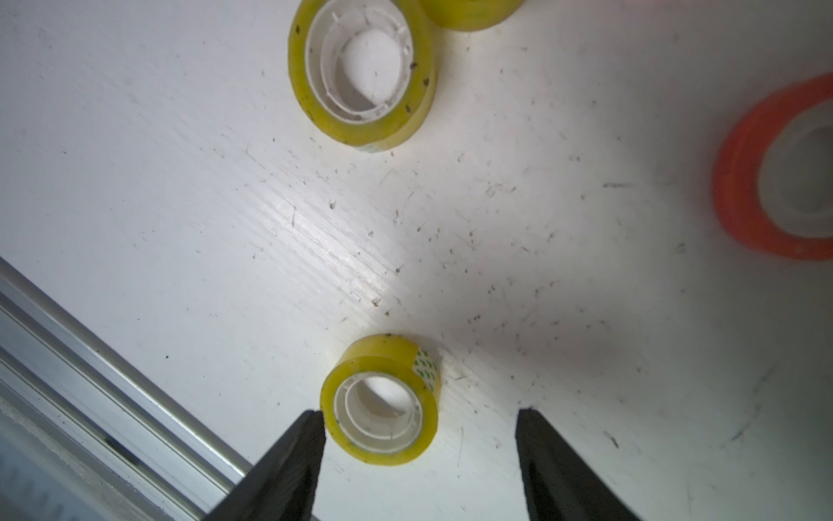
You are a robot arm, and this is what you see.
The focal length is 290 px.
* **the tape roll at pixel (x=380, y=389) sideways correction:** left 2 cm
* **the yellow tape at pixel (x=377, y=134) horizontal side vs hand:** left
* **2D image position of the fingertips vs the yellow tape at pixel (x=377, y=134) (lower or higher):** lower
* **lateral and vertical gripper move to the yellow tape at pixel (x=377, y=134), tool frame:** left 1 cm, up 8 cm
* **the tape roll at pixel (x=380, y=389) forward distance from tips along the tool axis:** 3 cm
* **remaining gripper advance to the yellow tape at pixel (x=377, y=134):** 4 cm
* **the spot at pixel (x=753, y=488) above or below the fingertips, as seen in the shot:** below
